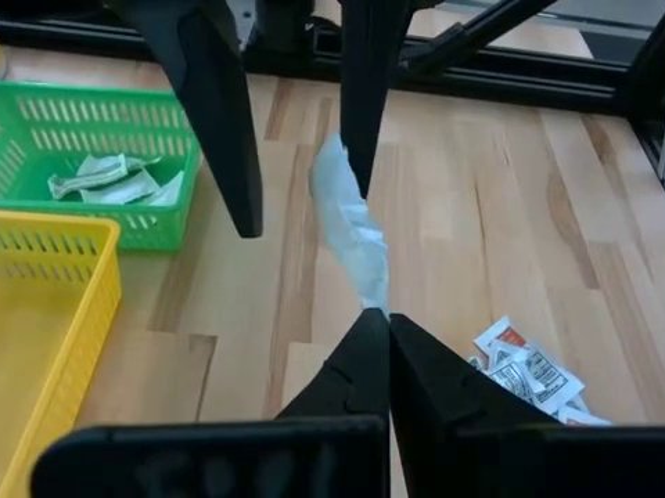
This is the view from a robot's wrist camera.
I need the depth offset of point (255, 305) relative to the white paper packet at pixel (349, 228), please.
18.4cm
Determine whether point (169, 257) or point (288, 69) is closer to the camera.
Point (169, 257)
How much larger is the depth of point (32, 188) than that of point (182, 204)?
5.5cm
What's the camera depth reading for point (3, 197)?
31.9cm
Measure the straight-line distance from the white paper packet at pixel (349, 228) to point (169, 257).
23.2cm
What distance separates point (650, 273) from the camera?
33.1cm
